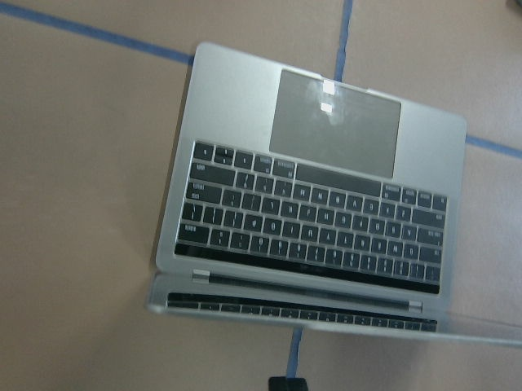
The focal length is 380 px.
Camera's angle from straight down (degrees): 15
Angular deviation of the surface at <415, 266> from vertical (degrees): 88
